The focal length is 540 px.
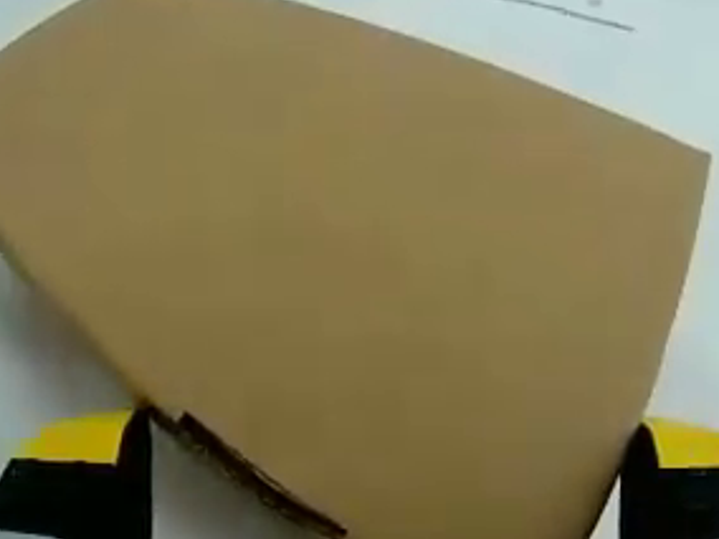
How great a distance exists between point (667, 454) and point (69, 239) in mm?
149

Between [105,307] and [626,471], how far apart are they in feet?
0.394

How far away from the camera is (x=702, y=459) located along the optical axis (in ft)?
0.275

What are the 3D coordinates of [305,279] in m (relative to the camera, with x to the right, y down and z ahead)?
(-0.012, 0.002, 0.121)

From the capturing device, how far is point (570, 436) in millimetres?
97

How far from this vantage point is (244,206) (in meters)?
0.133

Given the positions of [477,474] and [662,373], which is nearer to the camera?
[477,474]

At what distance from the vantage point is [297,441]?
99mm

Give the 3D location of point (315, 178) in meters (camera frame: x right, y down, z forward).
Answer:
(-0.012, -0.024, 0.138)

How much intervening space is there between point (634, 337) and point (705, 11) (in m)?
0.499

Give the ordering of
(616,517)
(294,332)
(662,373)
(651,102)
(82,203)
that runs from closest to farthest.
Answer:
1. (294,332)
2. (82,203)
3. (616,517)
4. (662,373)
5. (651,102)

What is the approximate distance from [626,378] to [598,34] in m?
0.368

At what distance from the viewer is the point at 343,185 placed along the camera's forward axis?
0.446 ft

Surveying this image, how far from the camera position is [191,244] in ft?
0.416

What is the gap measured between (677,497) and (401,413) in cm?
5.5

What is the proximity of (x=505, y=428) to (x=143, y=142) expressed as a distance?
126 millimetres

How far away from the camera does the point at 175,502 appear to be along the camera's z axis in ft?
0.583

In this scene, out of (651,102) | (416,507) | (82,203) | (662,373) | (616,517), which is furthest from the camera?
(651,102)

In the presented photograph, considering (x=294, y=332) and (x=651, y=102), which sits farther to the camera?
(x=651, y=102)

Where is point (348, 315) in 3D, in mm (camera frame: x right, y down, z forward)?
(-2, 10, 115)

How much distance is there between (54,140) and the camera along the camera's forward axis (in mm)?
151

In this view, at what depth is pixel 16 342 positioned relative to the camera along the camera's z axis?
21.5 cm

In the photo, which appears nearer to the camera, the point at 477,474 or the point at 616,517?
the point at 477,474
